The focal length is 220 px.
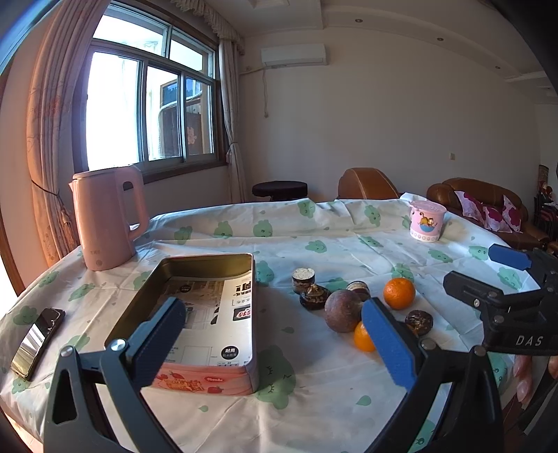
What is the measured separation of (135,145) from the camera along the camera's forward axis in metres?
1.192

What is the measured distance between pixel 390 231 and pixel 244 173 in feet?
7.829

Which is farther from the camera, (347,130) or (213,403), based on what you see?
(347,130)

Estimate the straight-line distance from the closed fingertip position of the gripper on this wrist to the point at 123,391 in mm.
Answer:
102

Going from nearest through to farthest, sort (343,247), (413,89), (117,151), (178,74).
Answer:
(343,247)
(117,151)
(178,74)
(413,89)

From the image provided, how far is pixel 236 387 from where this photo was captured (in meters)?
0.146

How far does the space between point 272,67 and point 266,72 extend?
0.102 metres

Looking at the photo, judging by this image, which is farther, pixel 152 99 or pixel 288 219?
pixel 152 99

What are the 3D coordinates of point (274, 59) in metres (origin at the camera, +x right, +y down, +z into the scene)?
(0.025, -2.177, 1.907)

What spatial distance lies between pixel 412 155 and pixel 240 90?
2.314 meters

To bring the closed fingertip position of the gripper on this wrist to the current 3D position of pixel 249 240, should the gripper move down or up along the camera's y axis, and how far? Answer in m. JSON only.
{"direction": "up", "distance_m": 0.031}

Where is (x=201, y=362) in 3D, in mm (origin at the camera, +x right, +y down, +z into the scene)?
(-73, 128, 184)

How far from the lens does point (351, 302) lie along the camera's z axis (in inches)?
8.13

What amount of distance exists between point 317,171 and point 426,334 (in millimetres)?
2478

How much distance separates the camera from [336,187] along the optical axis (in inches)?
97.48

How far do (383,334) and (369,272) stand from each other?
0.901 feet

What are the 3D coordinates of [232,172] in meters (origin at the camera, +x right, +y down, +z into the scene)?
(-0.470, -0.763, 2.344)

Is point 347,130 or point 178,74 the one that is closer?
point 178,74

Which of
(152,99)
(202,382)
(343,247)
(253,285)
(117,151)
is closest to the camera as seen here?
(202,382)

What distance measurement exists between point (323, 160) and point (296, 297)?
7.907 ft

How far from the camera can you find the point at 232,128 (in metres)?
2.133

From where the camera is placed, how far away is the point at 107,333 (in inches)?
7.83

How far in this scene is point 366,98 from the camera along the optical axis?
1.955 m

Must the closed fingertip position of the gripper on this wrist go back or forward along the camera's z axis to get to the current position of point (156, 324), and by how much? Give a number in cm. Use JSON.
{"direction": "back", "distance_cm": 5.3}

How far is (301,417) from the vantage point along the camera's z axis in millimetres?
128

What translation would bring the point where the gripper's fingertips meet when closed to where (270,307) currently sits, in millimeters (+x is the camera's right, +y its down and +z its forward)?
(-4, 55, 138)

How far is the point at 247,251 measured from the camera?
1.385 feet
